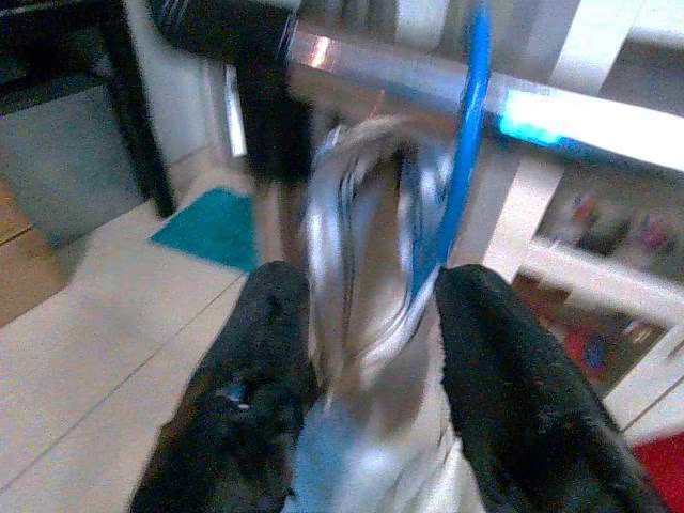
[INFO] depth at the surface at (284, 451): 6.4 centimeters
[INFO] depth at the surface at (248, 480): 5.9 centimeters
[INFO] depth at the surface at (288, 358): 6.9 centimeters
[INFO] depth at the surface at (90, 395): 88.2 centimeters
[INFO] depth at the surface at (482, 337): 7.4 centimeters
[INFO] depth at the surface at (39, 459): 81.7 centimeters
